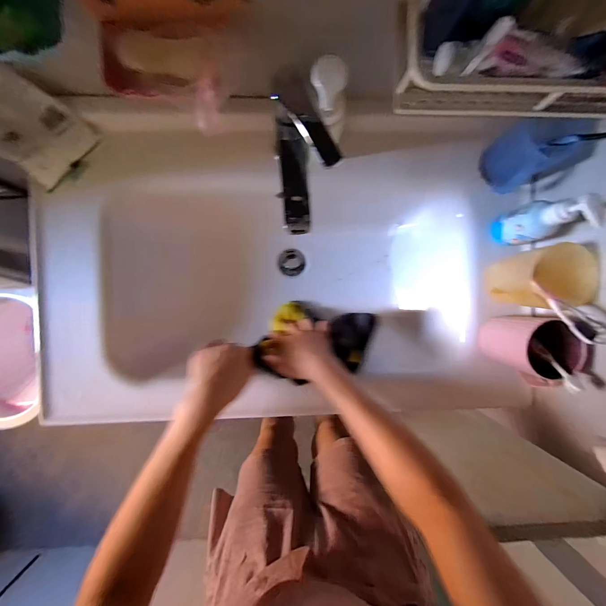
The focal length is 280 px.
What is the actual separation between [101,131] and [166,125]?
0.099 metres

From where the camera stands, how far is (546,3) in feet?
0.779

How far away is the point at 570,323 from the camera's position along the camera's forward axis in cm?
33.2

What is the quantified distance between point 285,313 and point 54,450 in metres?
1.583

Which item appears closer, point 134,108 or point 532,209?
point 532,209

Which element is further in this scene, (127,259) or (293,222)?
(127,259)

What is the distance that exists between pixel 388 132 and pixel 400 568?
0.696 meters

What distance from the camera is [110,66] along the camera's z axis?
0.296 metres

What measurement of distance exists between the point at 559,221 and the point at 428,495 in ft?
1.256

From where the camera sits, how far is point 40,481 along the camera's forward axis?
130.7 centimetres

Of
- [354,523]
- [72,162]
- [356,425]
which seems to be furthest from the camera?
[354,523]

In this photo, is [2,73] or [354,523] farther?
[354,523]

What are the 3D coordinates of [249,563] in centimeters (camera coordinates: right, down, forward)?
(-8.4, 40.9, 43.2)

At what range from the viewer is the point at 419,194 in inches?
19.81

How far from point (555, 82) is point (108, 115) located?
22.07 inches

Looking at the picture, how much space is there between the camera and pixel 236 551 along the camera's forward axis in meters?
0.458

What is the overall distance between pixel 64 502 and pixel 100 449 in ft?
0.788

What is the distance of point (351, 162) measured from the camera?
51.9 centimetres

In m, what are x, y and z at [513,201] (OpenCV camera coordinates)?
(0.356, -0.171, 0.464)

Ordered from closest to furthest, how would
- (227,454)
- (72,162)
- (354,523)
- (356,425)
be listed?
(356,425) < (72,162) < (354,523) < (227,454)

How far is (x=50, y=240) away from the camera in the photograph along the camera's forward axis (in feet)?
1.434

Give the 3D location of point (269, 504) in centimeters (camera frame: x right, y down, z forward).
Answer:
(-6.4, 38.3, 52.4)

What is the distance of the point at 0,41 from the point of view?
10.22 inches
